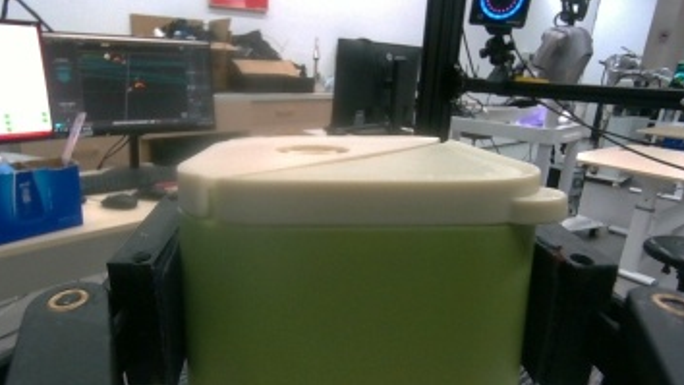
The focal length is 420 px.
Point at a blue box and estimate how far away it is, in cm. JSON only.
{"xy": [10, 204], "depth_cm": 94.8}
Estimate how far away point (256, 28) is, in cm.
310.5
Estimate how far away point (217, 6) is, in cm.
294.2
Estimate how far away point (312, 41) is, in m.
3.359
